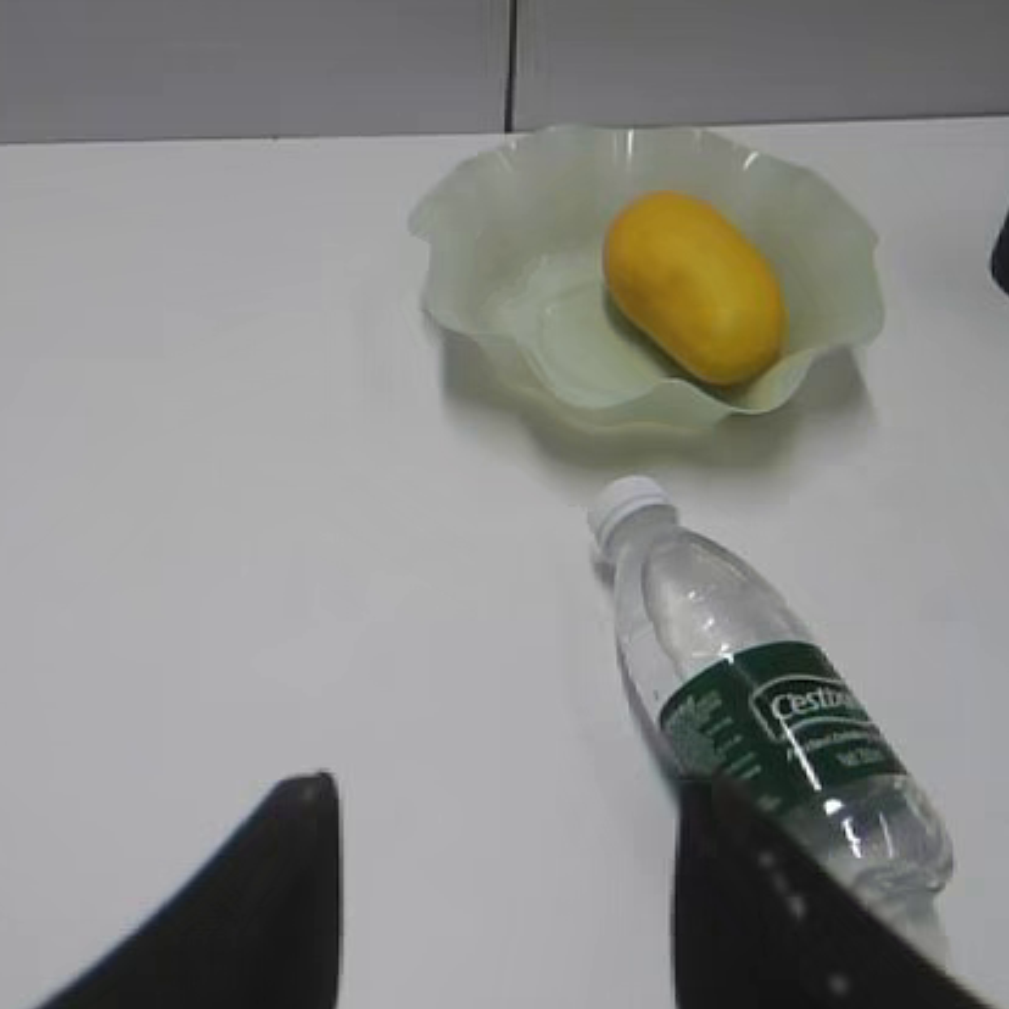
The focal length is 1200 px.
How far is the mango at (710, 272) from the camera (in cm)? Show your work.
True size ≈ 6.0 cm
Edge pixels: (650, 336), (744, 237)
Apparent size = √((744 - 650)² + (336 - 237)²) = 137 px
Depth = focal length × true size / apparent size = 1200 × 6.0 / 137 = 52.6 cm
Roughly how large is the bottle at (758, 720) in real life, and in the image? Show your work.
True size ≈ 17.8 cm
Edge pixels: (600, 498), (898, 917)
Apparent size = √((898 - 600)² + (917 - 498)²) = 514 px
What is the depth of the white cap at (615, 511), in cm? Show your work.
True size ≈ 2.9 cm
Edge pixels: (591, 527), (656, 484)
Apparent size = √((656 - 591)² + (527 - 484)²) = 78 px
Depth = focal length × true size / apparent size = 1200 × 2.9 / 78 = 44.6 cm
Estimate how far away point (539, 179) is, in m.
0.59
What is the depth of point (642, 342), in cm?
56.5
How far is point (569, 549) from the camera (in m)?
0.47
